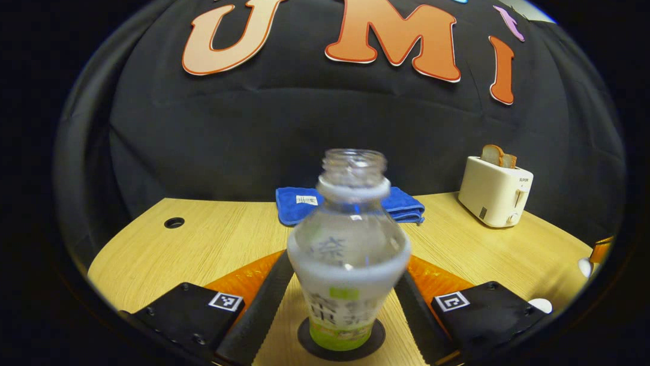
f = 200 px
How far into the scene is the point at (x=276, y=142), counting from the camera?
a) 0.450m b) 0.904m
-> a
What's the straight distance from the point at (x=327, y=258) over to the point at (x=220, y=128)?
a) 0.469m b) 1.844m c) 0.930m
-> a
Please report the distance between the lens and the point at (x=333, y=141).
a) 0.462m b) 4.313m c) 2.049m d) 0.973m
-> a
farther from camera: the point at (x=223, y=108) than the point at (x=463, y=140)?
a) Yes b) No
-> b
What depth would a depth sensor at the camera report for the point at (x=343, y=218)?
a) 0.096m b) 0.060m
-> a
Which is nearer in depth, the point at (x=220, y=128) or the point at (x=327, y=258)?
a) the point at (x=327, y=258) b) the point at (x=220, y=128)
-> a
